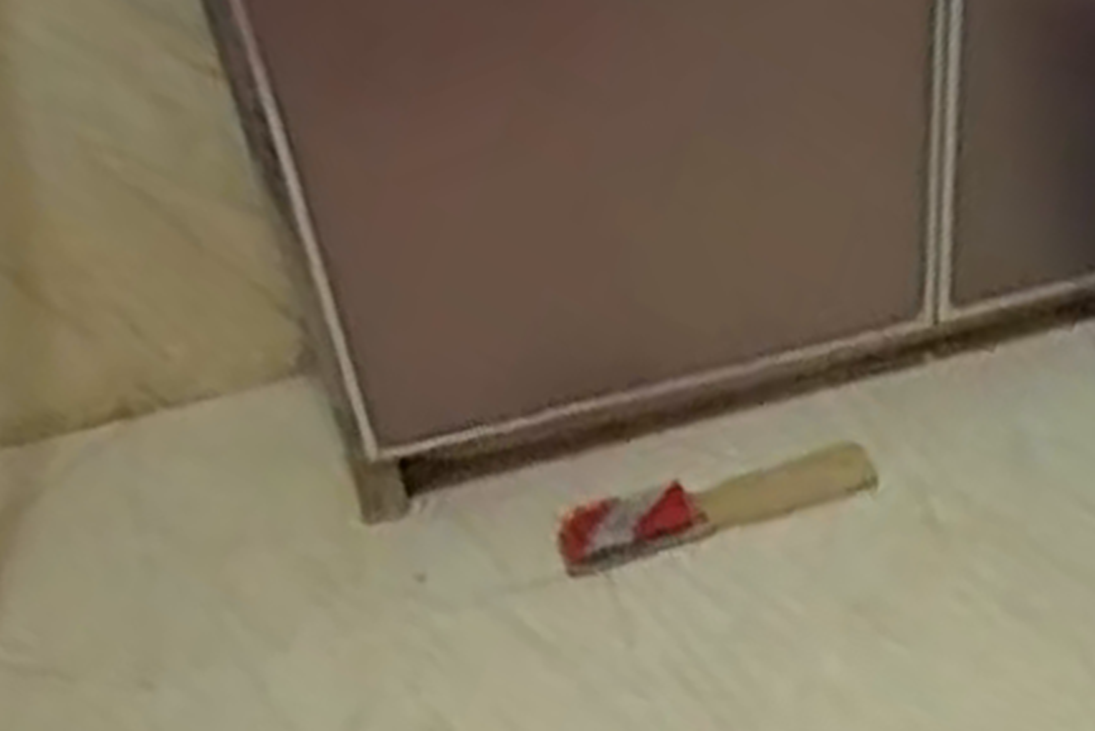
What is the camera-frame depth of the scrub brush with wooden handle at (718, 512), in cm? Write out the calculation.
Edges: (557, 549), (870, 458)
Actual size across the view ≈ 21.5 cm
Size in pixels = sqrt((870 - 557)^2 + (549 - 458)^2) = 326 px
Focal length ≈ 1730 px
Distance = focal length * actual size / size in pixels = 1730 * 21.5 / 326 = 114.1 cm
